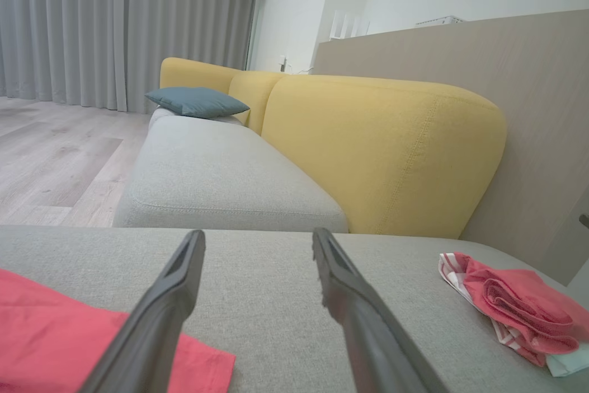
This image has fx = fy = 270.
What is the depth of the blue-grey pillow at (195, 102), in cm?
164.9
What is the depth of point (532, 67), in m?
0.629
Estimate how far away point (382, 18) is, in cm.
150.4
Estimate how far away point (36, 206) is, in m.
1.071
